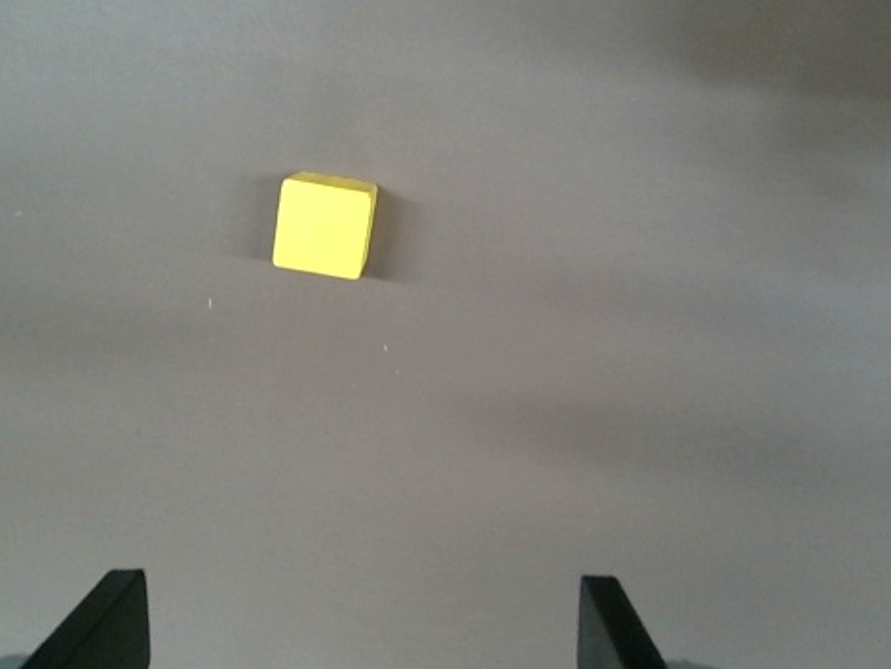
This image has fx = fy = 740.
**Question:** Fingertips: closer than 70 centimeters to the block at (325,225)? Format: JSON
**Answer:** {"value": true}

